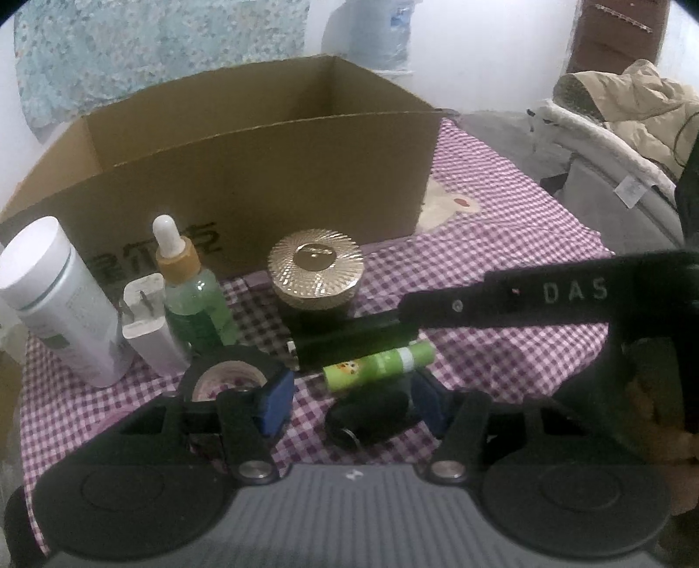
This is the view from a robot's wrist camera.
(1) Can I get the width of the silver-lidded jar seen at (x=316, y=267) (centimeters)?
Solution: 5.4 centimeters
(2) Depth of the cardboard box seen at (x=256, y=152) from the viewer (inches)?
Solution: 6.4 inches
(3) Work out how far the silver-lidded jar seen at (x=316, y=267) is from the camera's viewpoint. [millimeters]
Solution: 184 millimeters
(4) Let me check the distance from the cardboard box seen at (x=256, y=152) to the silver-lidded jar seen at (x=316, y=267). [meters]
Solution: 0.074 meters
